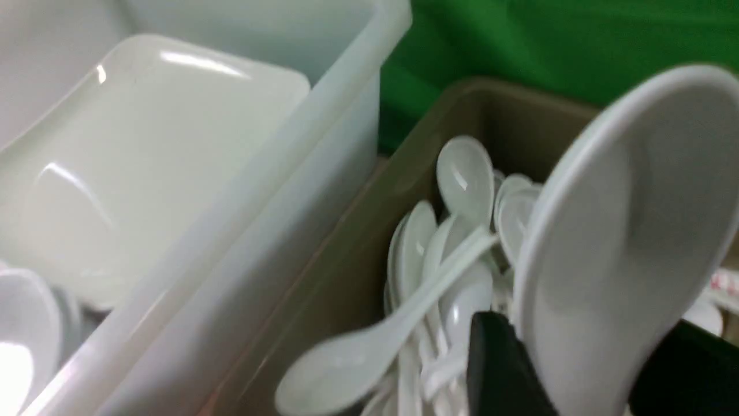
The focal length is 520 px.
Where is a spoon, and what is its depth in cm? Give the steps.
Position in the image: (465, 178)
Edge pixels: (437, 182), (494, 180)
Span in the image = sqrt((494 - 437)^2 + (182 - 180)^2) = 57 px
Actual span ≈ 3.5 cm
Depth = focal length * actual span / span in the image = 520 * 3.5 / 57 = 31.9 cm
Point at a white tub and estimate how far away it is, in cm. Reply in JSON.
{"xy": [152, 360], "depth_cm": 25.7}
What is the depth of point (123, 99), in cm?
46.7
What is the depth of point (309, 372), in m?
0.270
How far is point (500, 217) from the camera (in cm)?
30.7
